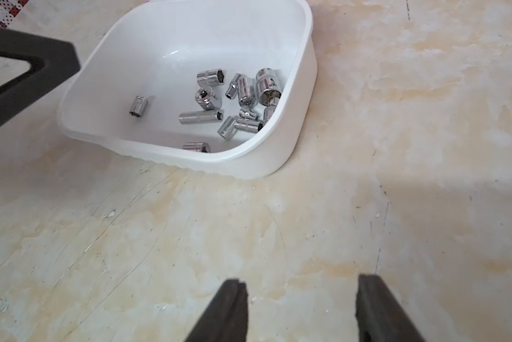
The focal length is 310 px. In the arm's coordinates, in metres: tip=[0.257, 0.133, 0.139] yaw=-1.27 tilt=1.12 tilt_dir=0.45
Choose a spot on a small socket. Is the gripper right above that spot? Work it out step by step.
Small socket: at (207, 99)
Spot straight below the gripper: (359, 338)
Error right in the image ≈ -0.130 m
Error up in the image ≈ 0.192 m
Image right, in the arm's axes = (cos(yaw), sin(yaw)) = (cos(-1.27), sin(-1.27)) = (0.296, -0.955)
Image up, in the arm's axes = (-sin(yaw), cos(yaw)) = (0.955, 0.296)
Move = error right * image right + error up * image up = -0.130 * (0.296, -0.955) + 0.192 * (0.955, 0.296) = (0.145, 0.181) m
New position = tip + move = (0.257, 0.133) + (0.145, 0.181) = (0.402, 0.314) m
Length of the move = sqrt(0.145^2 + 0.181^2) = 0.232 m
Lined up (within 0.02 m)? 0.232 >= 0.02, so no
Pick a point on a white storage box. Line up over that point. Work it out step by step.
White storage box: at (240, 31)
Spot straight below the gripper: (359, 338)
Error right in the image ≈ -0.092 m
Error up in the image ≈ 0.259 m
Image right, in the arm's axes = (cos(yaw), sin(yaw)) = (cos(-1.27), sin(-1.27)) = (0.296, -0.955)
Image up, in the arm's axes = (-sin(yaw), cos(yaw)) = (0.955, 0.296)
Move = error right * image right + error up * image up = -0.092 * (0.296, -0.955) + 0.259 * (0.955, 0.296) = (0.220, 0.165) m
New position = tip + move = (0.257, 0.133) + (0.220, 0.165) = (0.477, 0.298) m
Length of the move = sqrt(0.220^2 + 0.165^2) = 0.275 m
Lined up before moving (within 0.02 m)? 0.275 >= 0.02, so no
